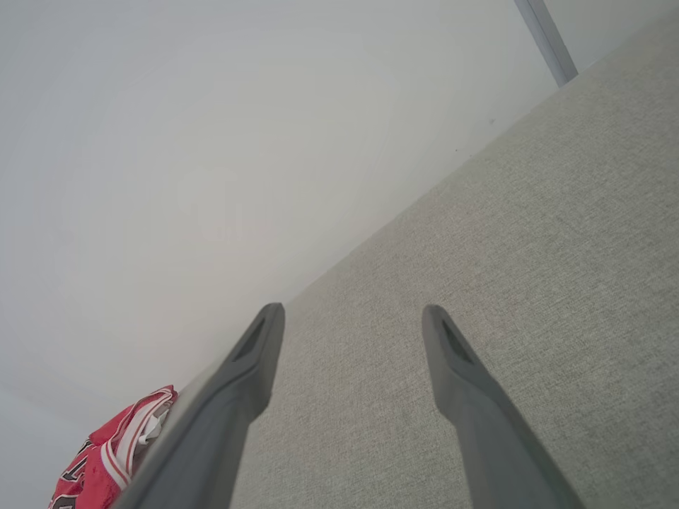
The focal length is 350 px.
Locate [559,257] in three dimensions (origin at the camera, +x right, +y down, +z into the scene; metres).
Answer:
(0.133, 0.002, 0.204)

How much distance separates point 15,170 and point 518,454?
2.636ft

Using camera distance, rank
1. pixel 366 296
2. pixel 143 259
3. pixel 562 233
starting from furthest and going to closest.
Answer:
pixel 143 259 > pixel 366 296 > pixel 562 233

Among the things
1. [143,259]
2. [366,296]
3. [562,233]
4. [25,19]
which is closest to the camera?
[562,233]

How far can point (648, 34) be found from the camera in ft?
1.043

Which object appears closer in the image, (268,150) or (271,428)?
(271,428)

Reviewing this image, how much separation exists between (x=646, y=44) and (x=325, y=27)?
0.377 meters

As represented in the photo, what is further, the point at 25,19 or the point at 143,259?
the point at 143,259

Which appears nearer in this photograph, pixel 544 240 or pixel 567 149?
pixel 544 240

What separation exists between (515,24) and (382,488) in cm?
58.4

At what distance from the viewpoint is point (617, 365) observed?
0.146 metres

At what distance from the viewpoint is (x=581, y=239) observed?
202 millimetres

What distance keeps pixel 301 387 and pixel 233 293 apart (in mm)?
430

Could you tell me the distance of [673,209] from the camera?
0.174 meters

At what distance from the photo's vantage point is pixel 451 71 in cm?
51.4

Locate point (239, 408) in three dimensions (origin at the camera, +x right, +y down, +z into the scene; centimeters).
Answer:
(-2.2, 3.4, 7.5)

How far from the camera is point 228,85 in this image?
0.535 metres

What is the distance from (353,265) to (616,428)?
308 millimetres

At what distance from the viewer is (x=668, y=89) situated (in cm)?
23.9

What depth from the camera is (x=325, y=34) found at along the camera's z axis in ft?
1.659

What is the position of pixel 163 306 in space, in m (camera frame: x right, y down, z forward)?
(-0.358, 0.107, 0.713)

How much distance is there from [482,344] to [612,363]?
6.6 centimetres

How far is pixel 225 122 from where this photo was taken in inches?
21.92
